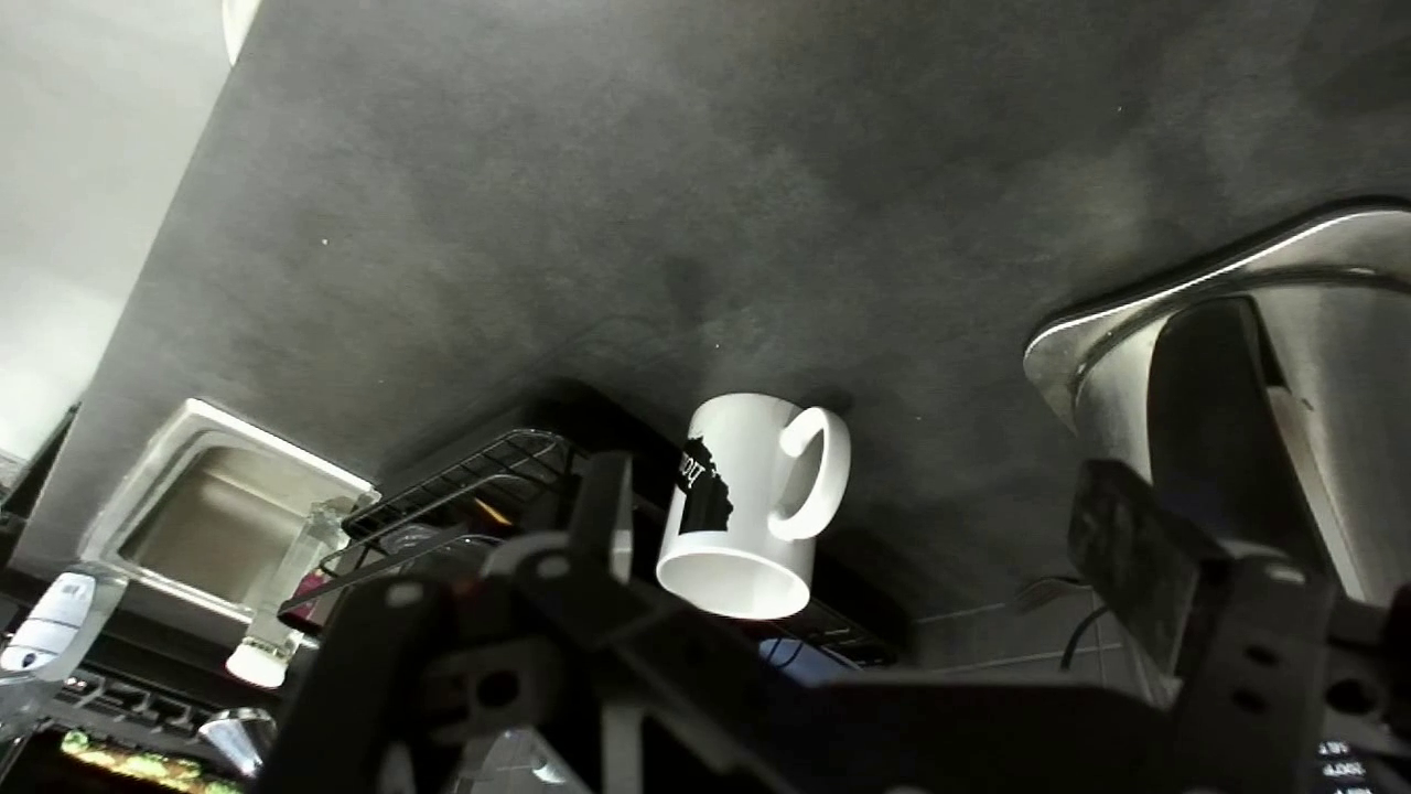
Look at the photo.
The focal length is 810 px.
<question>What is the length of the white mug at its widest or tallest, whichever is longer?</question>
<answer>5.2 inches</answer>
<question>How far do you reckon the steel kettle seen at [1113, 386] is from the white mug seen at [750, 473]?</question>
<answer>7.3 inches</answer>
